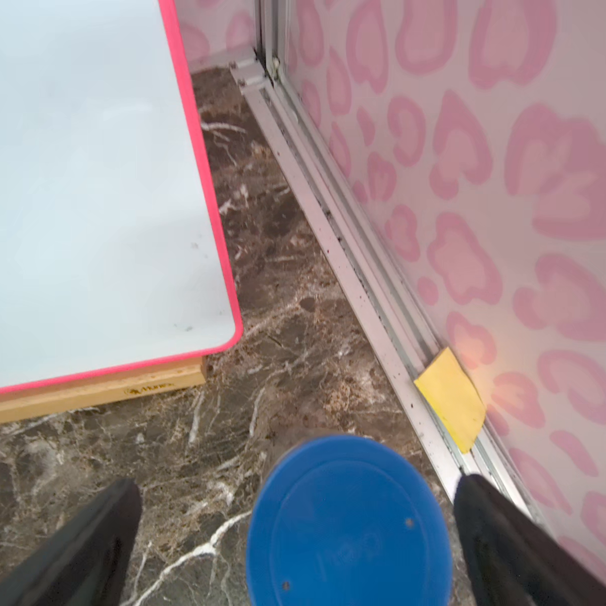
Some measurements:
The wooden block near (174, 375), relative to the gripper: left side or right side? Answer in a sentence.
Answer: For alignment with the wooden block near (174, 375), the direction of travel is left.
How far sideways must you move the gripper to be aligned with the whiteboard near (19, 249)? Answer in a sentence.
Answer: The lateral move that lines the hand up with the whiteboard near (19, 249) is 0.150 m to the left.
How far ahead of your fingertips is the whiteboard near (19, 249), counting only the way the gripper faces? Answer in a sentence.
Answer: The forward distance from the fingertips along the gripper's axis to the whiteboard near (19, 249) is 0.113 m.
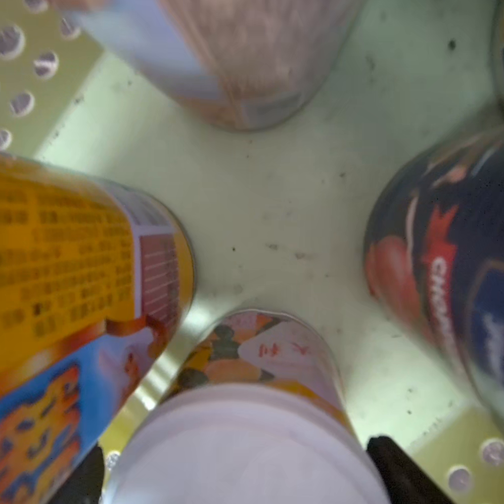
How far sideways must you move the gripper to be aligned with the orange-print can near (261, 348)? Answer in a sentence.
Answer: The lateral move that lines the hand up with the orange-print can near (261, 348) is 0.008 m to the right.
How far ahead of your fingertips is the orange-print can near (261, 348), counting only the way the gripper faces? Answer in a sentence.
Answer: The forward distance from the fingertips along the gripper's axis to the orange-print can near (261, 348) is 0.009 m.
